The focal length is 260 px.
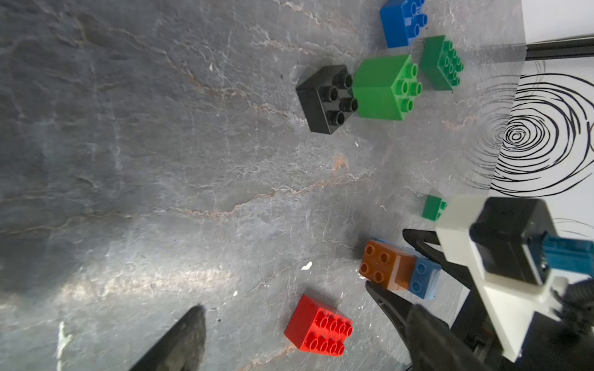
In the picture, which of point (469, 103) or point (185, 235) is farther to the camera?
point (469, 103)

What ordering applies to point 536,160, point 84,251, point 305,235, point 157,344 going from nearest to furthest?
point 157,344 → point 84,251 → point 305,235 → point 536,160

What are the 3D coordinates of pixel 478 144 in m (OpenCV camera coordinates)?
(0.356, -0.076, 0.494)

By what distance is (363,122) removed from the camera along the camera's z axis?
22.3cm

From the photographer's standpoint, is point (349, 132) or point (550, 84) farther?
point (550, 84)

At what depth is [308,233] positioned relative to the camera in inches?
8.08

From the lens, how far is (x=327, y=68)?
168 millimetres

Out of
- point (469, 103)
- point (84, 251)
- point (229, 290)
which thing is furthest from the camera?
point (469, 103)

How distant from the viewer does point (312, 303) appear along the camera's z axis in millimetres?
210

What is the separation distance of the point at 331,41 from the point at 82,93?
14.5 centimetres

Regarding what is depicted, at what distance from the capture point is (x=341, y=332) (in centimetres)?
22.9

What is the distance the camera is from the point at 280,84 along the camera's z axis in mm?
156

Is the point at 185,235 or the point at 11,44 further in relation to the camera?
the point at 185,235

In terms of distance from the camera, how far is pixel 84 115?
10.0 cm

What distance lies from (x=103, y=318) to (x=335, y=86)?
0.525 ft

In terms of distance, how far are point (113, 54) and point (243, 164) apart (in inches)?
2.96

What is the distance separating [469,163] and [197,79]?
0.517 meters

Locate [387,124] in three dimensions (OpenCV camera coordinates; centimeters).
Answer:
(9.0, -5.7, 25.1)

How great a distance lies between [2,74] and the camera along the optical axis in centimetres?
8.4

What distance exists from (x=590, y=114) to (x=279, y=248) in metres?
0.838

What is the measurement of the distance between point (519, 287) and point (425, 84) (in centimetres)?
22.0

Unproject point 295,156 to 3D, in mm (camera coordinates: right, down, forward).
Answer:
(-1, -19, 178)

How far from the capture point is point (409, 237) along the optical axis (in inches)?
10.32
